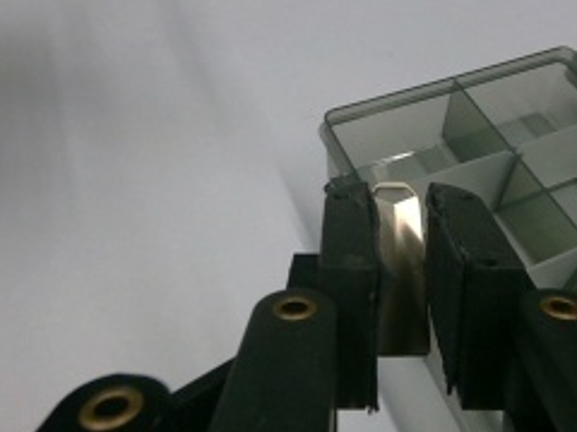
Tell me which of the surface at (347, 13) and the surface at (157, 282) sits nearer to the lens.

The surface at (157, 282).

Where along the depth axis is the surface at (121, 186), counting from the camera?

25.6 cm.

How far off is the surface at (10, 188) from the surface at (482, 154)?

21.8 cm.

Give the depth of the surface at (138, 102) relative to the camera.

28.9 cm.

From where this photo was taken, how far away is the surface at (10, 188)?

26.0 cm.

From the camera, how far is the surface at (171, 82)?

29.6 cm.

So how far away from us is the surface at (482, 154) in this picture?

22.4 cm.

